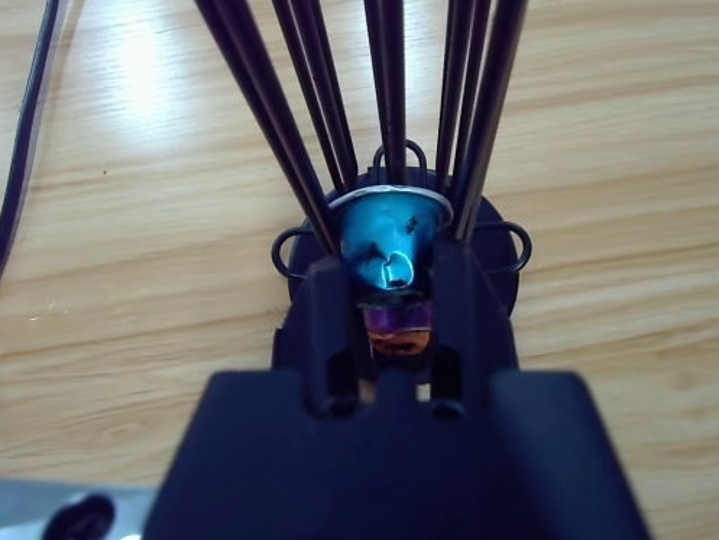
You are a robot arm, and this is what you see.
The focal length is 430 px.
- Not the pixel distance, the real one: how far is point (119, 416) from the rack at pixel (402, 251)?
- About 169 millimeters.
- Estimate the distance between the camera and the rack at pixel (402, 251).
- About 101 millimeters.
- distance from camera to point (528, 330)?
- About 197 millimeters.
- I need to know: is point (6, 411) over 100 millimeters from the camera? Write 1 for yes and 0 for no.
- 1
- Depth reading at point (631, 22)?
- About 254 millimeters.
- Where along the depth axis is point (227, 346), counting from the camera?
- About 207 millimeters.
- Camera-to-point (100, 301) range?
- About 221 millimeters.
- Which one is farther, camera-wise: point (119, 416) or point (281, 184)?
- Point (281, 184).
